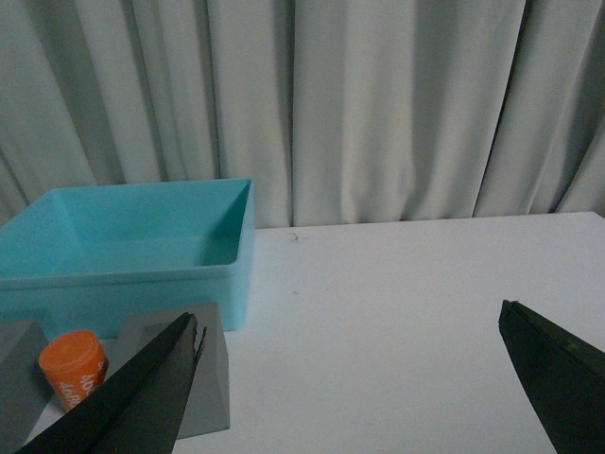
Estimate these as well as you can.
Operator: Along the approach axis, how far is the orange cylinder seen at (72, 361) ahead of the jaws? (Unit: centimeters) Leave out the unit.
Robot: 14
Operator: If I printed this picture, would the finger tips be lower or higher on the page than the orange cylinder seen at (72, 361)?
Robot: higher
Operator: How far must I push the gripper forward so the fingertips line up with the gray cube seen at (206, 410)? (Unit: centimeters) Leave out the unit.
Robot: 13
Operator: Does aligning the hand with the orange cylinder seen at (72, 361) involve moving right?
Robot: no
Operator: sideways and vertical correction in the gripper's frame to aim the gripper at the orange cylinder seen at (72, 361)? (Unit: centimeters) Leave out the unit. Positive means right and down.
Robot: [-21, 19]
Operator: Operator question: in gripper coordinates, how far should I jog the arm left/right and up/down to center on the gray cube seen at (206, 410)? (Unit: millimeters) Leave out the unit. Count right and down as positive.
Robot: [-93, 231]
